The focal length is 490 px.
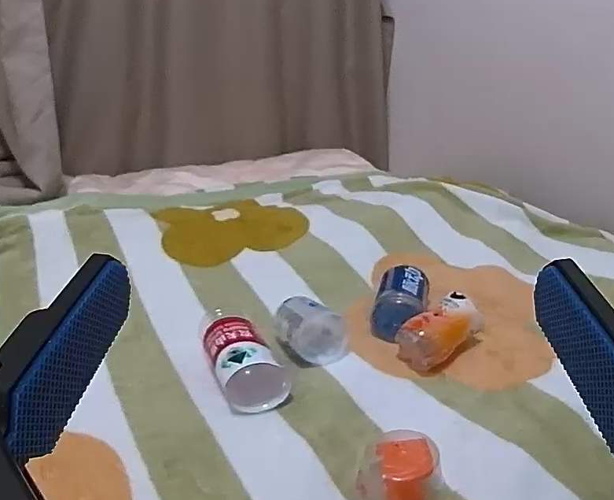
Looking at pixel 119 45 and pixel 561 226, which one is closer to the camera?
pixel 561 226

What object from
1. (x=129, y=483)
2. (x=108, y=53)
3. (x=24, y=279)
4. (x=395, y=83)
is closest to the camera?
(x=129, y=483)

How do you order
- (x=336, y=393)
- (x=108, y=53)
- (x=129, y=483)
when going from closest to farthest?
1. (x=129, y=483)
2. (x=336, y=393)
3. (x=108, y=53)

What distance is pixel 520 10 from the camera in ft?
2.781

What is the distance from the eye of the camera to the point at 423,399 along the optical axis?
466mm

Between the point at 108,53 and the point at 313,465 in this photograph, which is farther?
the point at 108,53

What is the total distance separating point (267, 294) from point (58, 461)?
0.349m

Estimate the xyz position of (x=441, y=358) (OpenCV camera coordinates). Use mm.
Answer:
(140, 120, 497)

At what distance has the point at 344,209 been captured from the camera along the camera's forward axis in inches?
31.74

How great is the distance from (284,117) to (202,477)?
103.5 cm

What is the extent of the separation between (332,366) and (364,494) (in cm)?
17.8

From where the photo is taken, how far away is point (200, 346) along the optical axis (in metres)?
0.549

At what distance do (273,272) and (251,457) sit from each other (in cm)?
31.5

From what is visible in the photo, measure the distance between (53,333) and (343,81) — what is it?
1.312 meters

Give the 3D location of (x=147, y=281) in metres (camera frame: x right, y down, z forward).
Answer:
(-0.221, 0.051, 0.653)

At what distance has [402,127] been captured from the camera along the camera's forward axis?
1293mm

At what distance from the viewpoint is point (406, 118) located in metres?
1.267

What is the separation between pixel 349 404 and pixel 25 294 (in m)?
0.466

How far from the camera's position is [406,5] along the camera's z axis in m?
1.125

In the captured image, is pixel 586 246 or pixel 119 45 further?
pixel 119 45

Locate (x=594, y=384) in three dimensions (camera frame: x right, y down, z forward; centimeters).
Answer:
(5.8, 3.1, 8.5)

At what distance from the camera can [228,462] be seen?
15.78 inches

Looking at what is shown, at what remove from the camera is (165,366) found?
1.693 feet
